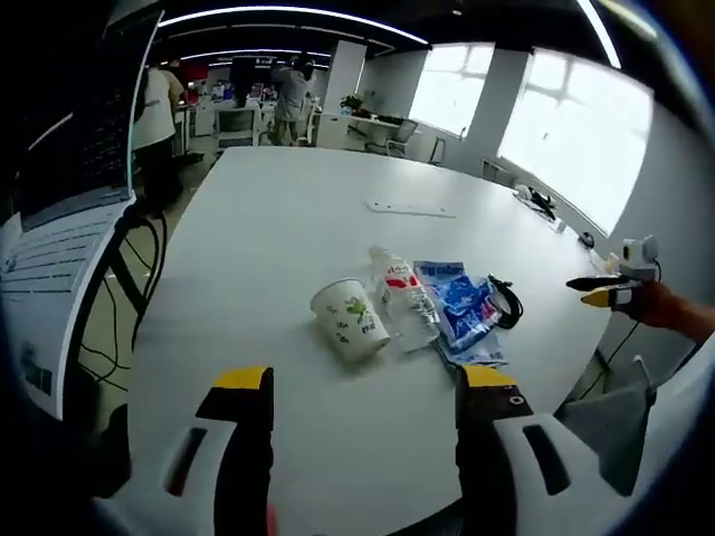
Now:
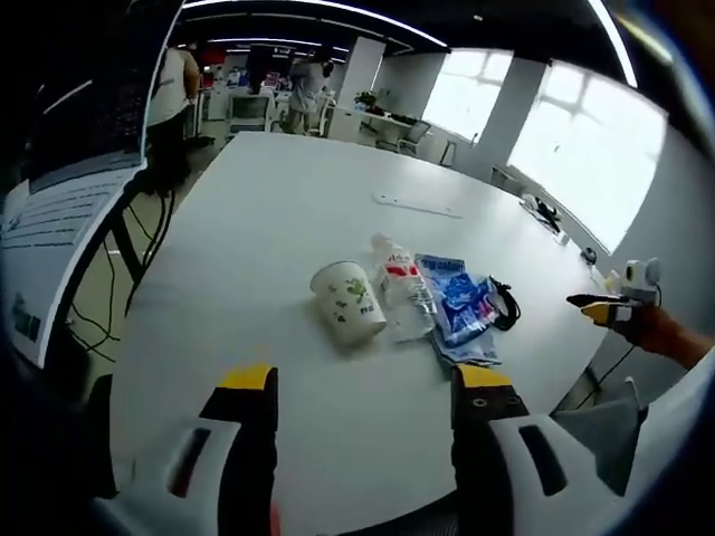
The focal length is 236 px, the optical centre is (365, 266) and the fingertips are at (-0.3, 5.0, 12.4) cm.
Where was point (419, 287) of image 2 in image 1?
[420, 297]
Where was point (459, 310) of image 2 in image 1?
[462, 316]
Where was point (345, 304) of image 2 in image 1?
[346, 324]
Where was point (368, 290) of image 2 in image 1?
[368, 308]
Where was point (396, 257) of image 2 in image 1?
[394, 269]
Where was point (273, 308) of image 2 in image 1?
[275, 331]
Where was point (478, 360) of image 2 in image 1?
[485, 363]
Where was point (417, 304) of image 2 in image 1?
[419, 314]
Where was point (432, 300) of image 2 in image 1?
[435, 310]
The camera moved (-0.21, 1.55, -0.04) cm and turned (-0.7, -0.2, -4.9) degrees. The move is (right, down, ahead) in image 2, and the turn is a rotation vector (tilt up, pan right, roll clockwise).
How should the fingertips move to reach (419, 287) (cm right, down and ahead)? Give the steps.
In image 1: (420, 297)
Lens distortion: small
Without the rotation = (420, 297) rotated by (0.7, 0.2, 4.9) degrees = (418, 299)
Disparity in y = 299 - 287 = 12 px
Pixels from centre = 299 - 266 = 33 px
Depth = (focal length · move down - pixels from centre · move ahead) / disparity = (236 · 1.55 - 33 · (-0.04)) / 12 = (365.8 - (-1.32)) / 12 = 367.12 / 12 = 30.6 cm
Right of the camera ≈ 7.2 cm
Down from the camera ≈ 2.9 cm
From the fingertips = (right, down, depth) - fingertips = (7.2, 2.9, 30.6) - (-0.3, 5.0, 12.4) = (7.5, -2.1, 18.2) cm
Would the fingertips close on that exact spot? no
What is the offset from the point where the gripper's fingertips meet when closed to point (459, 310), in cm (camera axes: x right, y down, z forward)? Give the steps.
In image 1: (462, 316)
Lens distortion: too large to triangulate
Depth ≈ 31.6 cm
Right of the camera ≈ 13.6 cm
Down from the camera ≈ 6.5 cm
From the fingertips = (right, down, depth) - fingertips = (13.6, 6.5, 31.6) - (-0.3, 5.0, 12.4) = (13.9, 1.5, 19.2) cm
Would the fingertips close on that exact spot? no
